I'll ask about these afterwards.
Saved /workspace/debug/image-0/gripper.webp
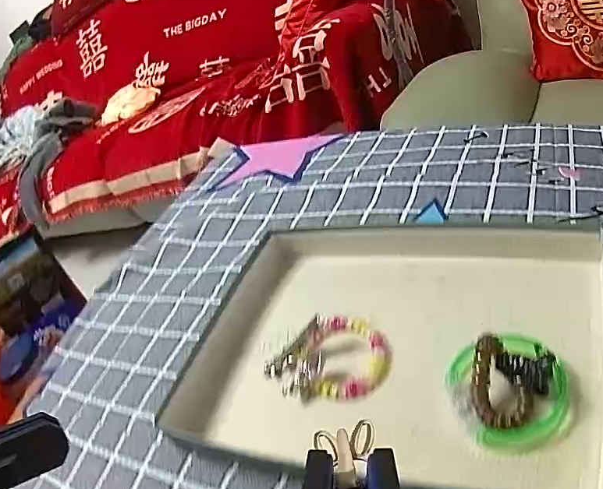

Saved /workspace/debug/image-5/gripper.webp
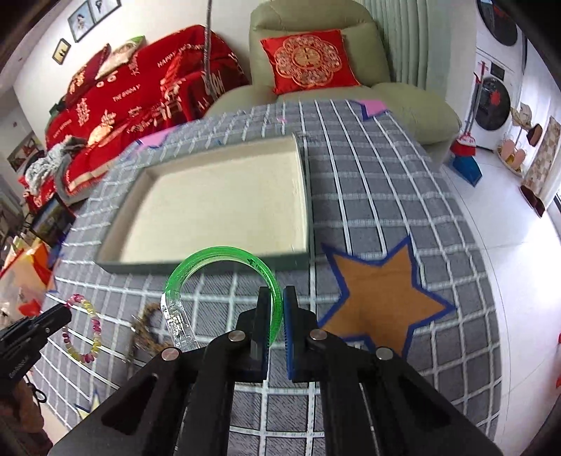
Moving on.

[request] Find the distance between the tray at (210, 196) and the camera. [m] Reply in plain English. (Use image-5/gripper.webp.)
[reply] The camera is 0.30 m from the tray at (210, 196).
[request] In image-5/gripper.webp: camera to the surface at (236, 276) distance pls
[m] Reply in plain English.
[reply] Close to 0.22 m.
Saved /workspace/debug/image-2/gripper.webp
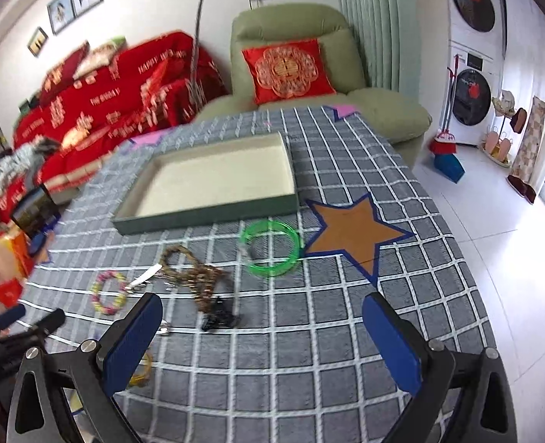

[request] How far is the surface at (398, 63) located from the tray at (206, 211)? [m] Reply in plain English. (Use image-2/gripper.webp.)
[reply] I'd say 1.21 m.
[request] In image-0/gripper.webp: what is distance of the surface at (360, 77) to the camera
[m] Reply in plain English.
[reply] It's 0.96 m away.
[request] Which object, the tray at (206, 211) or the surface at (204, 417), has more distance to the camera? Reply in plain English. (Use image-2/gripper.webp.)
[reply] The tray at (206, 211) is farther.
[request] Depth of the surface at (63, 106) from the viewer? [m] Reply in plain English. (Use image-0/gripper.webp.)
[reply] Approximately 1.87 m.
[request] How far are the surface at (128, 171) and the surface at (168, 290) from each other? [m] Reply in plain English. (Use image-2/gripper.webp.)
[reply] 0.40 m or so.
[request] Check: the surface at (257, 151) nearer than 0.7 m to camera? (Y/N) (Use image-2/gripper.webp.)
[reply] Y.
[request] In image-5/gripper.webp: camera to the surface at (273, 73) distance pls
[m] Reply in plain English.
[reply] It's about 0.82 m away.
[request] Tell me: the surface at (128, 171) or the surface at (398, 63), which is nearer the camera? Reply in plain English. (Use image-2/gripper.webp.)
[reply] Going with the surface at (128, 171).
